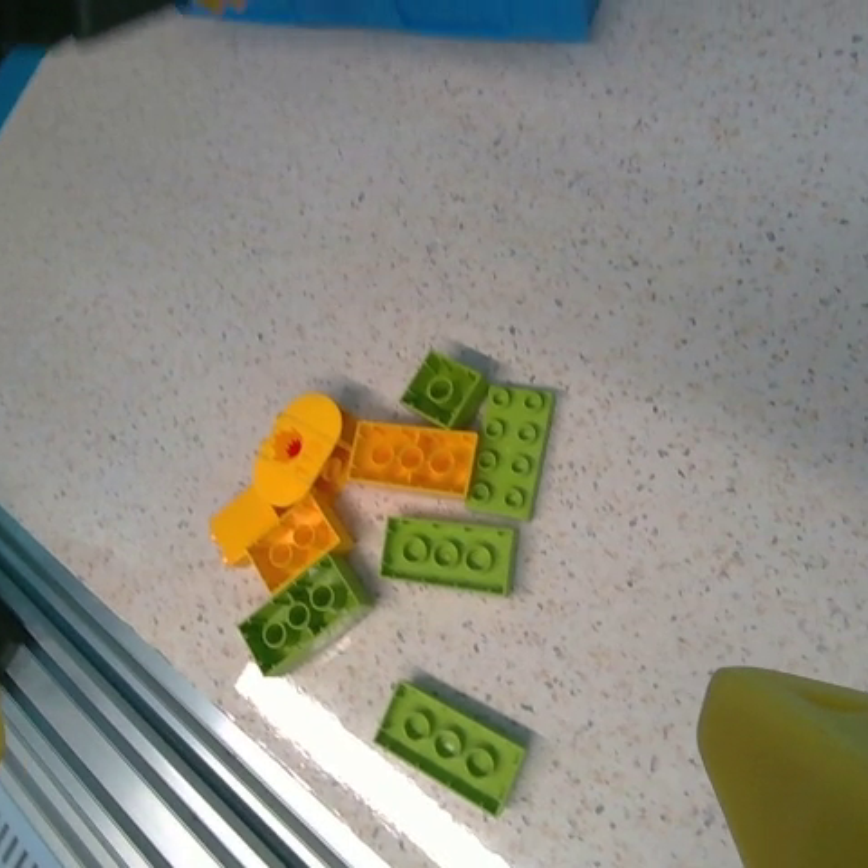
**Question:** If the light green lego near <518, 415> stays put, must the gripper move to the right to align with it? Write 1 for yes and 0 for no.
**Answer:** 1

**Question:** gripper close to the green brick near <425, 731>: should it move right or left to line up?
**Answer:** right

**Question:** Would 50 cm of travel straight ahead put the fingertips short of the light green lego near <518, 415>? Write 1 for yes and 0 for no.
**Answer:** 0

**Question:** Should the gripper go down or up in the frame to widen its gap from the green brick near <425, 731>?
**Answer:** up

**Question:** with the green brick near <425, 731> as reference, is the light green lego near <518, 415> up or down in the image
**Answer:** up

